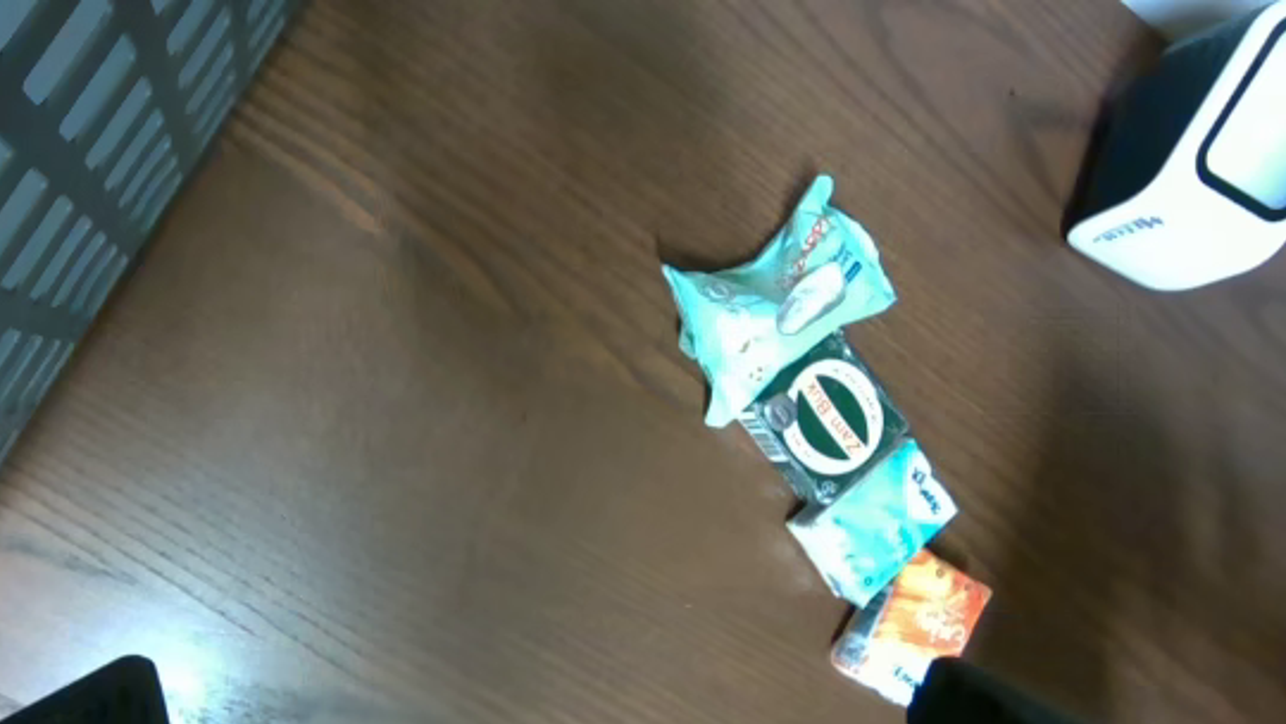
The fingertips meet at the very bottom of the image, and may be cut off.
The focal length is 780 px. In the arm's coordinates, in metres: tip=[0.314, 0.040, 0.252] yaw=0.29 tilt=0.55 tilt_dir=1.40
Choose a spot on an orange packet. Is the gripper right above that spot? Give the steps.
Orange packet: pixel (915, 622)
Going straight down, the gripper lands at: (374, 522)
Offset right in the image ≈ 0.263 m
Offset up in the image ≈ -0.049 m
Image right, in the arm's axes = (cos(yaw), sin(yaw)) = (cos(0.29), sin(0.29)) = (0.958, 0.286)
Image up, in the arm's axes = (-sin(yaw), cos(yaw)) = (-0.286, 0.958)
Move = offset right × image right + offset up × image up = 0.263 × (0.958, 0.286) + (-0.049) × (-0.286, 0.958) = (0.266, 0.028) m
Goal = tip + move = (0.314, 0.040) + (0.266, 0.028) = (0.580, 0.068) m
Distance to move = √(0.266² + 0.028²) = 0.267 m
Lined up (within 0.02 m)? 0.267 ≥ 0.02, so no
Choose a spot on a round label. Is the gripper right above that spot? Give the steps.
Round label: pixel (837, 429)
Going straight down, the gripper lands at: (374, 522)
Offset right in the image ≈ 0.218 m
Offset up in the image ≈ 0.046 m
Image right, in the arm's axes = (cos(yaw), sin(yaw)) = (cos(0.29), sin(0.29)) = (0.958, 0.286)
Image up, in the arm's axes = (-sin(yaw), cos(yaw)) = (-0.286, 0.958)
Move = offset right × image right + offset up × image up = 0.218 × (0.958, 0.286) + 0.046 × (-0.286, 0.958) = (0.196, 0.106) m
Goal = tip + move = (0.314, 0.040) + (0.196, 0.106) = (0.510, 0.146) m
Distance to move = √(0.196² + 0.106²) = 0.223 m
Lined up (within 0.02 m)? 0.223 ≥ 0.02, so no
